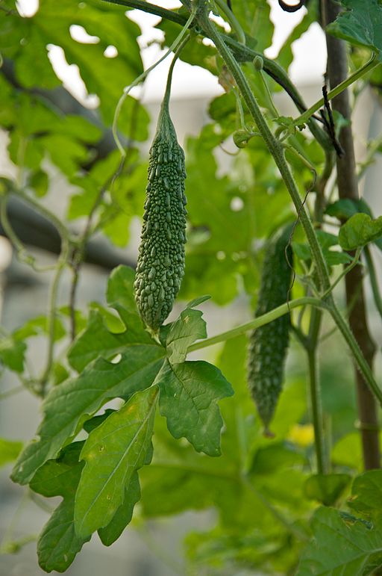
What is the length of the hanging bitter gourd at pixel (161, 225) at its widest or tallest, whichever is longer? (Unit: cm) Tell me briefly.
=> around 17.3 cm
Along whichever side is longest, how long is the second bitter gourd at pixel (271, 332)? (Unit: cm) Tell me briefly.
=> Roughly 17.7 cm at its longest.
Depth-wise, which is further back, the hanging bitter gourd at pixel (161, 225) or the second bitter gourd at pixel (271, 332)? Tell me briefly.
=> The second bitter gourd lies farther out.
